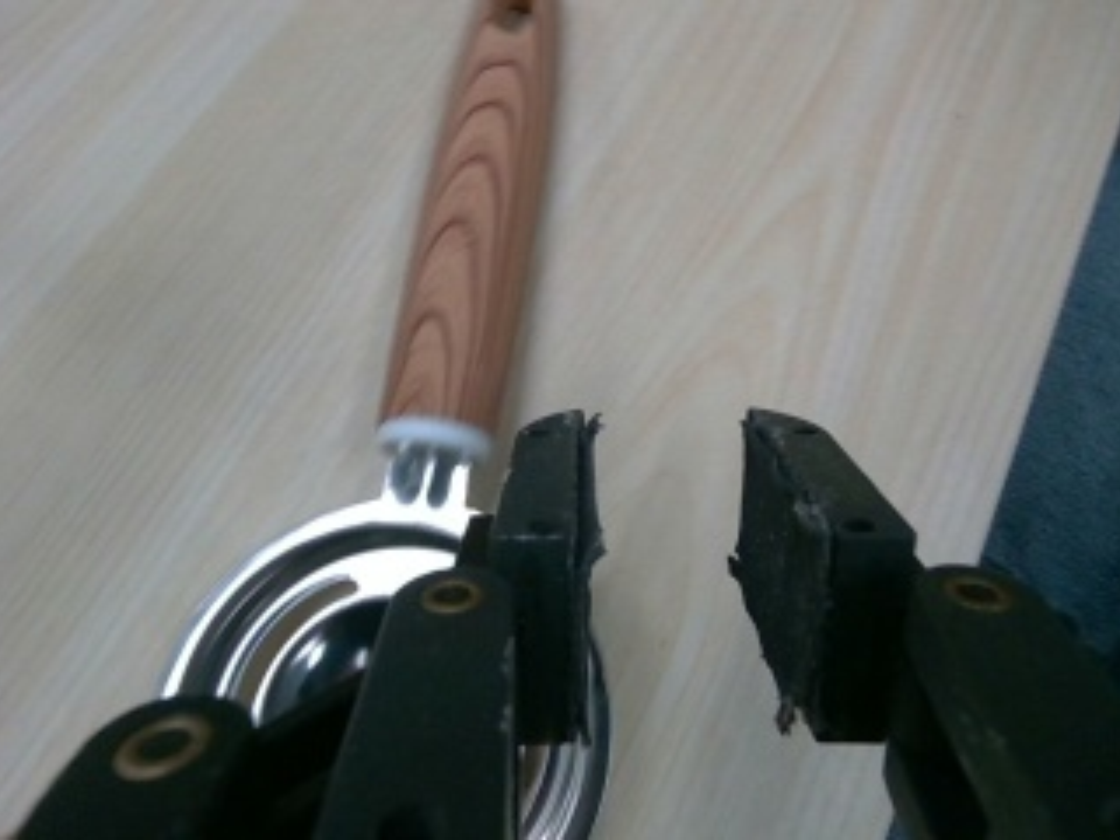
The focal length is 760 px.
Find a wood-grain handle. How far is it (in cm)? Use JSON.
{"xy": [474, 239], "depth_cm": 16.2}
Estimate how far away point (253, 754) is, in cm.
6.0
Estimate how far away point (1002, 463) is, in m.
0.174
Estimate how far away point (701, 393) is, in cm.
16.9
